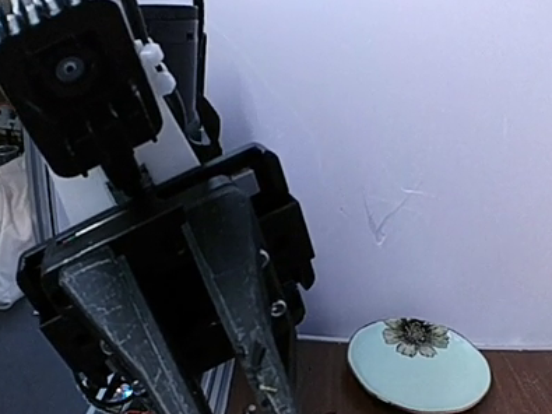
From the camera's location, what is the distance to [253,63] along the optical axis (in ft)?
1.97

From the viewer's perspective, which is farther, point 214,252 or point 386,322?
point 386,322

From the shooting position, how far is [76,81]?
11.5 centimetres

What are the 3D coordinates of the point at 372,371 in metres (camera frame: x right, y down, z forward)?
(0.125, 0.209, 0.575)

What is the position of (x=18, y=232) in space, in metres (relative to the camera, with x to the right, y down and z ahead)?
(-0.383, 0.035, 0.636)

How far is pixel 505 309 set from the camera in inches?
27.64

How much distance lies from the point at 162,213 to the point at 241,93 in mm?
492

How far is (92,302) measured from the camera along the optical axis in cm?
12.7

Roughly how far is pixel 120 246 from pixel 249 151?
0.06m

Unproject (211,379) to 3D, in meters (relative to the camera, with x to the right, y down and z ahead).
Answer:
(-0.078, 0.213, 0.556)

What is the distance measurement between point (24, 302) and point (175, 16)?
615mm

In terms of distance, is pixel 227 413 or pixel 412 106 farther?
pixel 412 106

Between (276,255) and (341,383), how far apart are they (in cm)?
44.6

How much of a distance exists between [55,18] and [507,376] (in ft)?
2.23

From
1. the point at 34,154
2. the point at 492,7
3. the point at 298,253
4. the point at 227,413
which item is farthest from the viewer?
the point at 34,154

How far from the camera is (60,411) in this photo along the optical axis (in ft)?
1.53

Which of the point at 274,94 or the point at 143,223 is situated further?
the point at 274,94

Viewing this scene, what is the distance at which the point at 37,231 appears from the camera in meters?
0.67

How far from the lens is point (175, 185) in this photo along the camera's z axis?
17.0 centimetres

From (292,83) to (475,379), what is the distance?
455 millimetres

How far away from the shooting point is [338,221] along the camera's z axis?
26.40 inches

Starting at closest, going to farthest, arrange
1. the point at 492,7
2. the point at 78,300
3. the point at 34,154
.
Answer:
the point at 78,300 → the point at 492,7 → the point at 34,154

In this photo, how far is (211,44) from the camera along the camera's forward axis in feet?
1.94
